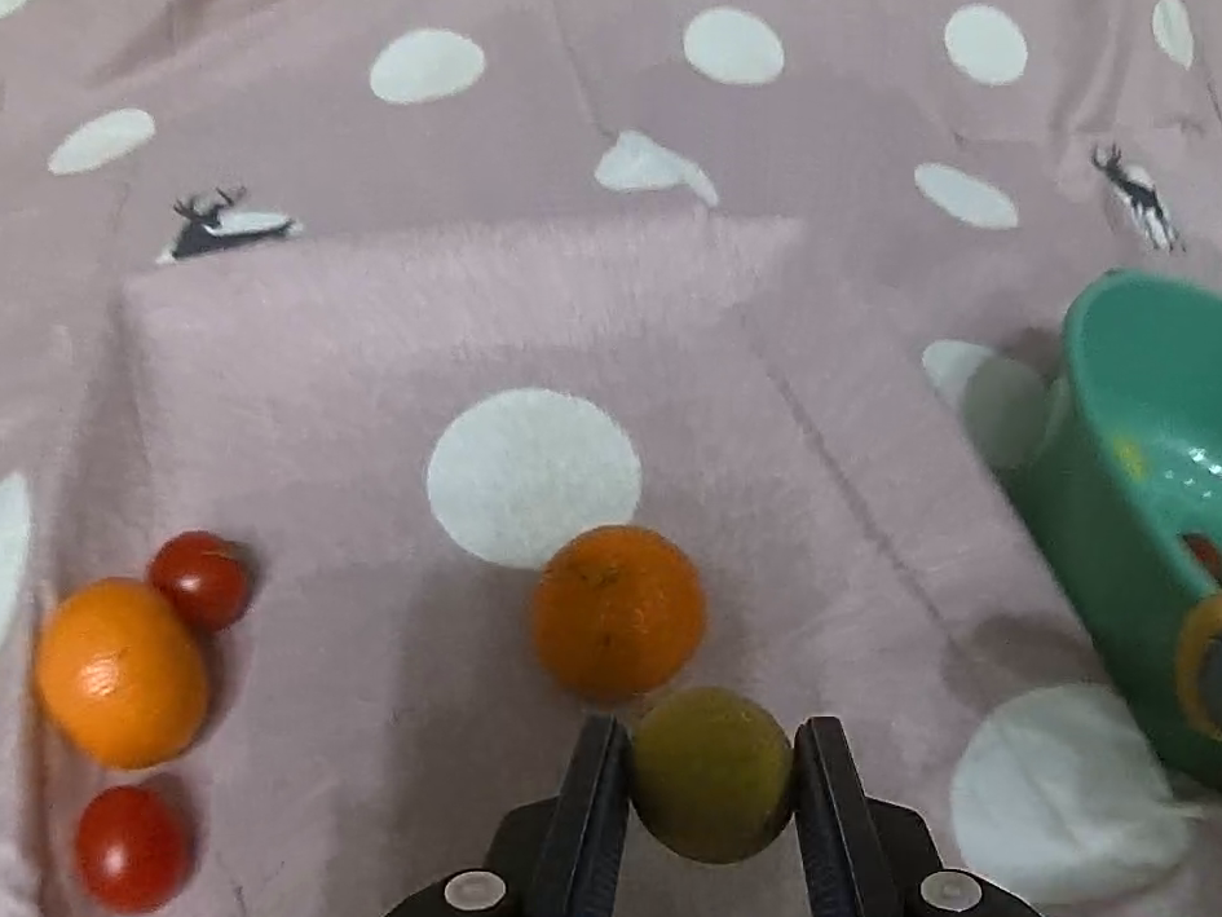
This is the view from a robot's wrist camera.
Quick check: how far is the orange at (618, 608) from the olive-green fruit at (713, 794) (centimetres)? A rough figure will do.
8 cm.
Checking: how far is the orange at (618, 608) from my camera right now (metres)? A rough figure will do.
0.19 m.
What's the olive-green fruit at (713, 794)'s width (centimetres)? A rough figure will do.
2 cm.
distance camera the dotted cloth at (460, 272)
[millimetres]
265 mm.
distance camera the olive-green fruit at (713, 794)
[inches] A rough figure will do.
4 in.
